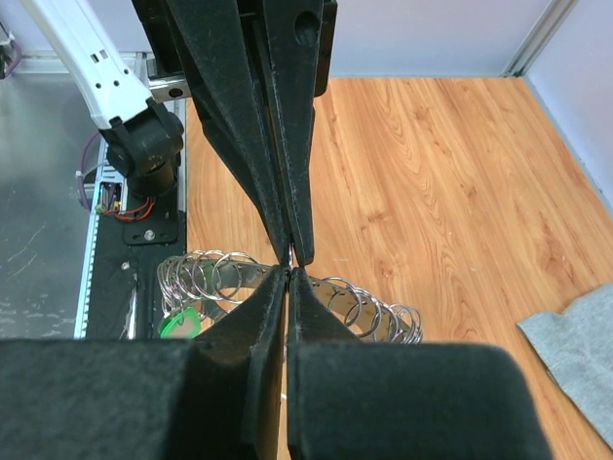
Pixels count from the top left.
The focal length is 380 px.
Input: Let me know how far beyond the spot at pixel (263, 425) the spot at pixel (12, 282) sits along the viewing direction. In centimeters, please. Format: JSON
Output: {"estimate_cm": 40}
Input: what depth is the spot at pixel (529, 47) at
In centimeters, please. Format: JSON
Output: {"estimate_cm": 80}
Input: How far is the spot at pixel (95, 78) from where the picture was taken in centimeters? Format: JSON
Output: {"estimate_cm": 39}
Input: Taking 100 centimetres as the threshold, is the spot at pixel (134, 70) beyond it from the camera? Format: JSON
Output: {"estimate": false}
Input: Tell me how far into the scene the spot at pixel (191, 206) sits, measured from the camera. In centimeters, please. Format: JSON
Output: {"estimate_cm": 56}
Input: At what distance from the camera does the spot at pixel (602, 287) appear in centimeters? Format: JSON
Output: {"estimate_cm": 55}
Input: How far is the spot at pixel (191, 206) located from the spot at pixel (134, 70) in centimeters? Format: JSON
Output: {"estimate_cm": 31}
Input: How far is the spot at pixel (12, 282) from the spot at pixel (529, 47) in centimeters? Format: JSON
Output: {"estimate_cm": 102}
